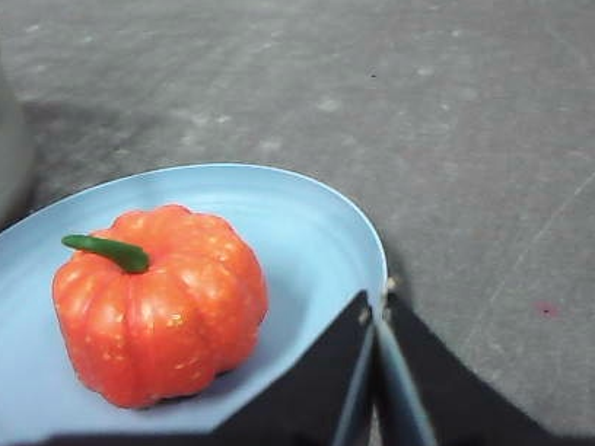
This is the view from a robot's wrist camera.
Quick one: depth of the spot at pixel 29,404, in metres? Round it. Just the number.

0.29

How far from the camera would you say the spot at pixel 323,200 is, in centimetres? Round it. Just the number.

34

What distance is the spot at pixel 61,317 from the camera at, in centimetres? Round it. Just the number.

26

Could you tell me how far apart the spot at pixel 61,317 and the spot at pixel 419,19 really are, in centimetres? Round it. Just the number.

44

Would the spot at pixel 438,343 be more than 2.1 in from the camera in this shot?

yes

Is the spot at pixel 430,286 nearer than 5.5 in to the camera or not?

no

